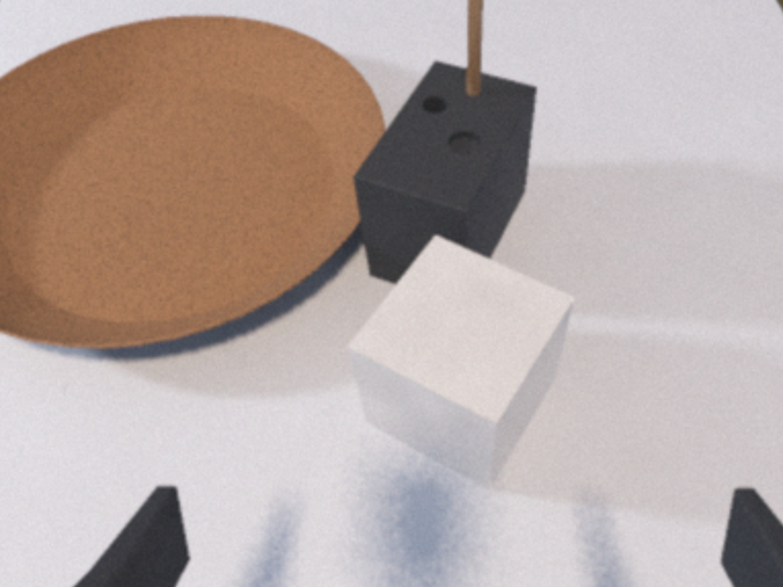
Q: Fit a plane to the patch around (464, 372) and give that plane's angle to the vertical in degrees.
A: 90°.
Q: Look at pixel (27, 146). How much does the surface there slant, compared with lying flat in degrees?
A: 34°.
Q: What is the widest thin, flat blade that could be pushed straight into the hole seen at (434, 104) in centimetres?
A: 1.1 cm.
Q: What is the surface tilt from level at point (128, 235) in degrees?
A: 0°.
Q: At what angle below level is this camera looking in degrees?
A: 53°.
